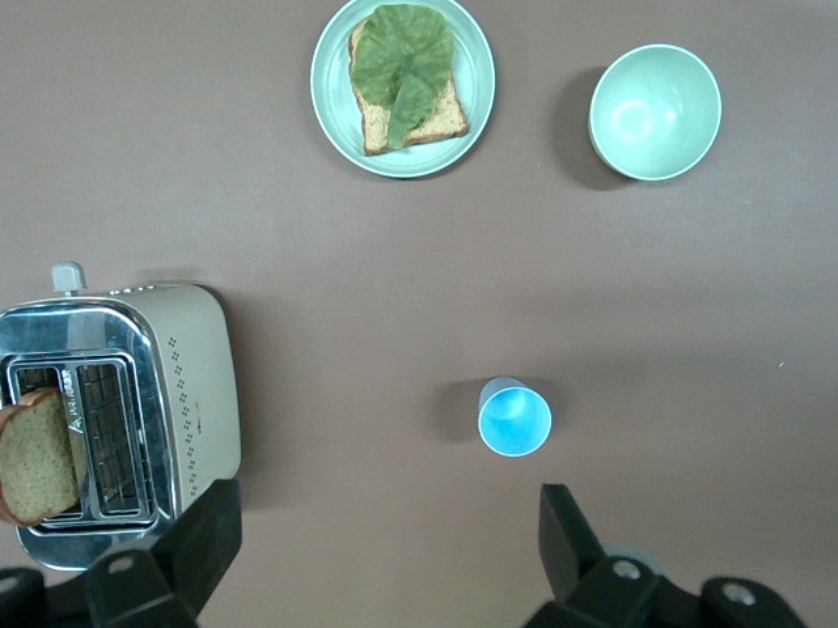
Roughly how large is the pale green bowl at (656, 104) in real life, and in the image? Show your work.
Physical size: about 13.5 cm
Edges: (655, 45), (655, 179)
Size in the image = 179 - 45 = 134 px
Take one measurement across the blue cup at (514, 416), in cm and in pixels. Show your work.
Physical size: about 8.3 cm
Edges: (514, 380), (514, 455)
Size in the image = 455 - 380 = 75 px
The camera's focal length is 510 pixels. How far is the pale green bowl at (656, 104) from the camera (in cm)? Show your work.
Depth = focal length * physical size / size in the image = 510 * 13.5 / 134 = 51.4 cm
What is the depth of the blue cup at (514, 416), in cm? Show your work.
Depth = focal length * physical size / size in the image = 510 * 8.3 / 75 = 56.4 cm
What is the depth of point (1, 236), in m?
0.591
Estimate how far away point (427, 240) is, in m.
0.592
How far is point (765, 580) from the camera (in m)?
0.654
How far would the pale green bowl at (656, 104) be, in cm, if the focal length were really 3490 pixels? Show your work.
Depth = focal length * physical size / size in the image = 3490 * 13.5 / 134 = 351.6 cm
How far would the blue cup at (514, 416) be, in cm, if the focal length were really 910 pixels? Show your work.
Depth = focal length * physical size / size in the image = 910 * 8.3 / 75 = 100.7 cm
